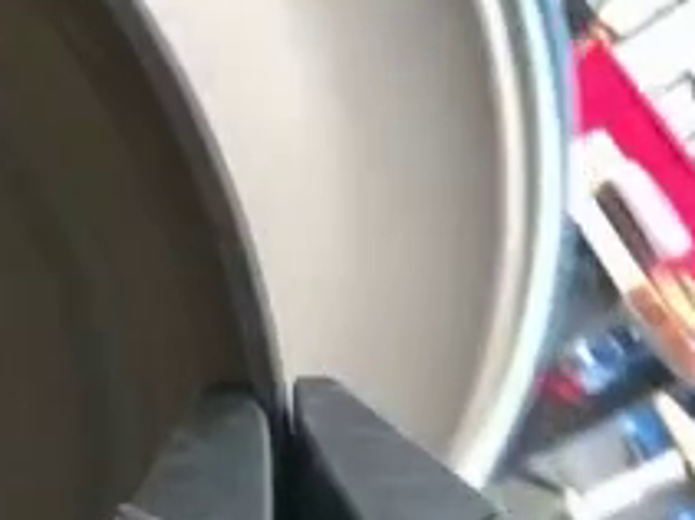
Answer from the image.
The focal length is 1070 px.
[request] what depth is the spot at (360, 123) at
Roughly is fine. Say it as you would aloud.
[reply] twenty centimetres
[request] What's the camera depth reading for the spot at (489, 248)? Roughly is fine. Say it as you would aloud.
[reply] twenty centimetres
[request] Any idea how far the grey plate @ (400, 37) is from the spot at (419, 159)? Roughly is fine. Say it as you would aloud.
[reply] two centimetres
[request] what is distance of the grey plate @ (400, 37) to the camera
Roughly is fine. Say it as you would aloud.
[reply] twenty centimetres
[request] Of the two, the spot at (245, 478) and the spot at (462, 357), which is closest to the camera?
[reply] the spot at (245, 478)
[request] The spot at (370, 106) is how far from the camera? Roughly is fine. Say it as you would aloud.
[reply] twenty centimetres
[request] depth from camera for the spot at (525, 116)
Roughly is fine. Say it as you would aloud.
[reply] twenty centimetres
